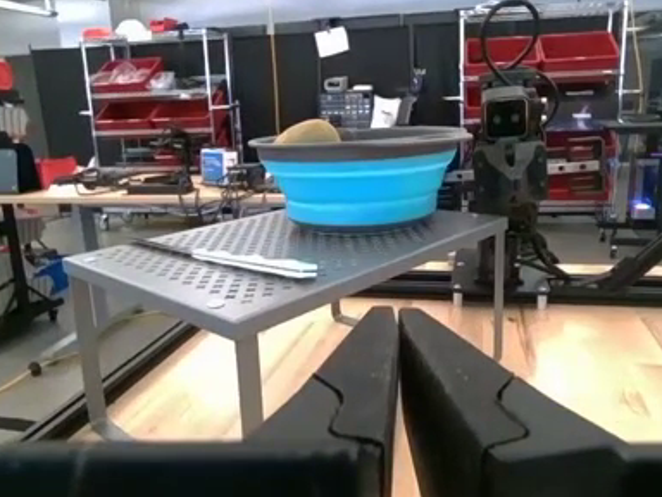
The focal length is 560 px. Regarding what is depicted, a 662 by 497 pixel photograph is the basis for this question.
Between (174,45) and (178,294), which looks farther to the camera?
(174,45)

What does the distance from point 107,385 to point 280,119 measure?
180.29 inches

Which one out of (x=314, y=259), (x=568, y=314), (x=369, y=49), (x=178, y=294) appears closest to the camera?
(x=178, y=294)

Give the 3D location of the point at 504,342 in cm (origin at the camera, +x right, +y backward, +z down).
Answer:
(19.1, -61.1, 10.3)

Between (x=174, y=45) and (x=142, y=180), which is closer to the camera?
(x=142, y=180)

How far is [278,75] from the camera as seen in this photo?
192.37 inches

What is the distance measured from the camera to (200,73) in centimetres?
495.6

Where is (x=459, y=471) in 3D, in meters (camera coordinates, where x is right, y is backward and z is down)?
(0.016, -0.069, 0.028)

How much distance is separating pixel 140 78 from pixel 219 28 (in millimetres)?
824

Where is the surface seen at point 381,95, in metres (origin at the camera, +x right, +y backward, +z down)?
(0.429, -4.673, -1.287)

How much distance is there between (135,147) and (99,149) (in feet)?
1.221

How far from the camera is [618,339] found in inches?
23.77

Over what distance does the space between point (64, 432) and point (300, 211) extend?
27.6 cm

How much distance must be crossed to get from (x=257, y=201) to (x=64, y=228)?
194.4cm

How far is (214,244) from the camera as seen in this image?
474 mm

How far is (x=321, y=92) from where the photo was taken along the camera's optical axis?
15.838 feet

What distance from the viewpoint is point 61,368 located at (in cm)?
255.3

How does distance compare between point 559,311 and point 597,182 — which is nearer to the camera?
point 559,311

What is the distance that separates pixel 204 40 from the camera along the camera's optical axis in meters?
4.874

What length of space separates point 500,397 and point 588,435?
0.012m

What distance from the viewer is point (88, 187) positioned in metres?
2.447

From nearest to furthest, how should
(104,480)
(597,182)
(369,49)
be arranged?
(104,480), (597,182), (369,49)

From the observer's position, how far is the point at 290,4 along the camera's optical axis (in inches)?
194.60
